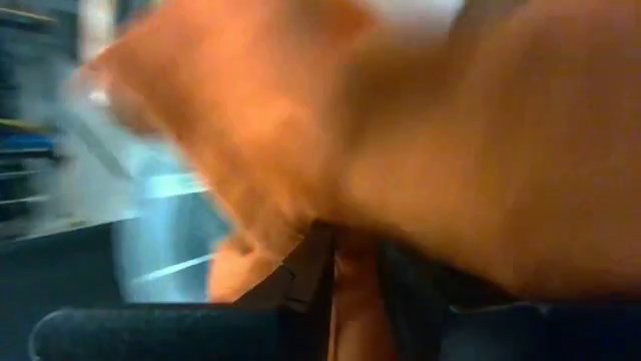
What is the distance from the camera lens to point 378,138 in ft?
0.283

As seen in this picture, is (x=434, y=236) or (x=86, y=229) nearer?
(x=434, y=236)

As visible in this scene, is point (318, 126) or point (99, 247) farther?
point (99, 247)

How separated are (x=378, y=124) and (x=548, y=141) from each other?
3.8cm

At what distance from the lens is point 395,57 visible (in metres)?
0.083

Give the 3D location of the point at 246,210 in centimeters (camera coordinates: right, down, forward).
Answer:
(-2.5, 0.9, 10.8)

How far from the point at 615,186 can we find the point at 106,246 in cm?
176.7

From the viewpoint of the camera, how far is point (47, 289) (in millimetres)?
1268

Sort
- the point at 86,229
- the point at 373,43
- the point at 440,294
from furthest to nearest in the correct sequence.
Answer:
the point at 86,229 > the point at 373,43 > the point at 440,294

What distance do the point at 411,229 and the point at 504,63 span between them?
0.144ft

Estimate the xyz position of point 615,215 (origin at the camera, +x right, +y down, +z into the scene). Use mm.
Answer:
(56, 6, 61)

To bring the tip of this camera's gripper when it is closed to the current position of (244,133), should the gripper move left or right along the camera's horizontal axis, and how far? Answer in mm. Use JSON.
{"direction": "left", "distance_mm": 36}

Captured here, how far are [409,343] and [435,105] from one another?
0.186 ft

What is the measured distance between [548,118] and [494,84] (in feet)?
0.044

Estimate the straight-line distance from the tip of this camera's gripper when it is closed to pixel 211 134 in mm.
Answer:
60

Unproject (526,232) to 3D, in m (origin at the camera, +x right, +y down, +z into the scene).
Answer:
(0.043, 0.010, 0.068)

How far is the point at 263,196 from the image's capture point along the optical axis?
10.6cm

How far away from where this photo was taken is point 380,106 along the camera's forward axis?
0.281 ft

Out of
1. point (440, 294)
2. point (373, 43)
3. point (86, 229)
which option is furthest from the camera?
point (86, 229)

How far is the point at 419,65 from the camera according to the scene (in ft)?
0.266

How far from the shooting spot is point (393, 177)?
3.32 inches

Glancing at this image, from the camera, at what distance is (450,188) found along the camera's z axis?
0.076 metres

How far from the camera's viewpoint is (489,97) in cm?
7.3

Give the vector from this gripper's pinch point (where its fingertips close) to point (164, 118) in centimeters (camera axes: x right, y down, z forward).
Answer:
(-6.8, -4.3, 0.9)

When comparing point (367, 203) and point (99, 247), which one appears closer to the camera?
point (367, 203)

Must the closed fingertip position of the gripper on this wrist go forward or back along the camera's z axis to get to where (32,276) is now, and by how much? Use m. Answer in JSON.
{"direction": "forward", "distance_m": 1.127}

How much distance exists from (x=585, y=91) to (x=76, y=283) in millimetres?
1738
